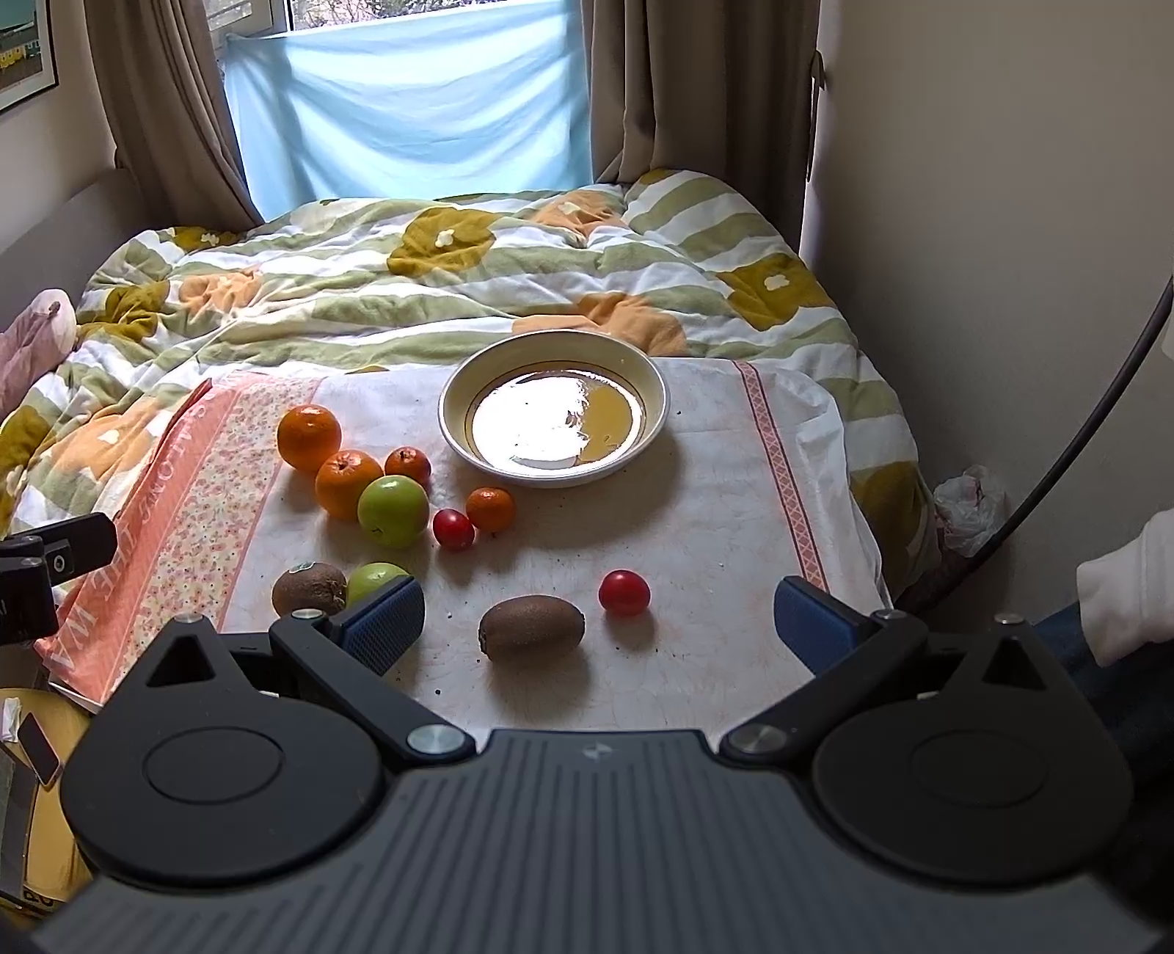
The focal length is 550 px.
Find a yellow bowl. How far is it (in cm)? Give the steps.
Position in the image: (544, 409)
Edges: (439, 408), (668, 408)
Size in the image = 668 - 439 = 229 px
Real size ≈ 20.0 cm
Depth = focal length × real size / size in the image = 550 × 20.0 / 229 = 48.0 cm
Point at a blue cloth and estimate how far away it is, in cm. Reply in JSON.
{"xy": [458, 100], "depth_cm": 136.2}
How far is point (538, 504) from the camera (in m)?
0.432
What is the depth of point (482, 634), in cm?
32.6
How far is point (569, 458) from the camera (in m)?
0.459
